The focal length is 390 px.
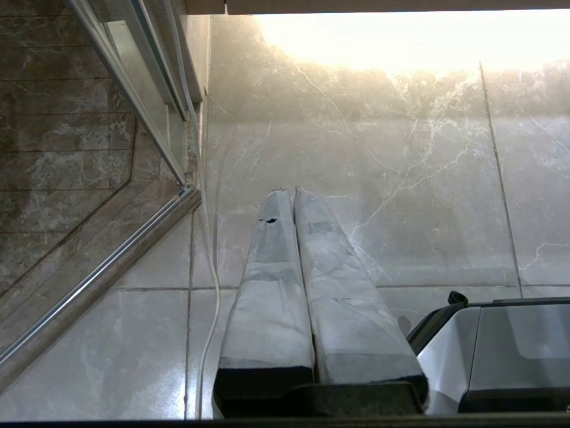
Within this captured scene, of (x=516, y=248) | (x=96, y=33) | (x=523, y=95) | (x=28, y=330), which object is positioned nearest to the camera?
(x=96, y=33)

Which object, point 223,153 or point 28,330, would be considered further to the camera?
point 223,153

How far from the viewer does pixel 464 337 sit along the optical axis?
16.77 inches

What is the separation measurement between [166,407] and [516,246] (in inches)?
25.63

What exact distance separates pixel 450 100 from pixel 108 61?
663 mm

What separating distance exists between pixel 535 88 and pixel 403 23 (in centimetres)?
28.9

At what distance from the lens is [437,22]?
83.3 cm

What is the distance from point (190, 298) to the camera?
0.641 m

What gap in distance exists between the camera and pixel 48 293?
59.8cm

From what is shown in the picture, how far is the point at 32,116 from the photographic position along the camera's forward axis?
69.9 centimetres

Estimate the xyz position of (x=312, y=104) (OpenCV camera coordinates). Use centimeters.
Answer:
(4.9, -21.4, 76.5)

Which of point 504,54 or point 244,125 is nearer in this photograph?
point 244,125

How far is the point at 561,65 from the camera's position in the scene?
0.818 metres

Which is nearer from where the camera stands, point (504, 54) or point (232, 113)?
point (232, 113)

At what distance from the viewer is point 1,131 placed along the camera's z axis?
0.686m

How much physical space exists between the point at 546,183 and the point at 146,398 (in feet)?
2.600

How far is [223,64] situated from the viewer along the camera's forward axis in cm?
78.2

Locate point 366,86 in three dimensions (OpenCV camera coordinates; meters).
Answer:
(0.158, -0.252, 0.782)

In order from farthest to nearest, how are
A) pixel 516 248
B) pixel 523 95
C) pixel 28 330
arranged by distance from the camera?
pixel 523 95, pixel 516 248, pixel 28 330

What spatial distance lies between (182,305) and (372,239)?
0.350 meters

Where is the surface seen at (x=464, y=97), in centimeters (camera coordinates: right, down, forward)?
(34.8, -22.8, 78.6)

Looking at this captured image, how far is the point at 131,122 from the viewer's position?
2.328ft

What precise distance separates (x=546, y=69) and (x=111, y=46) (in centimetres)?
83.6
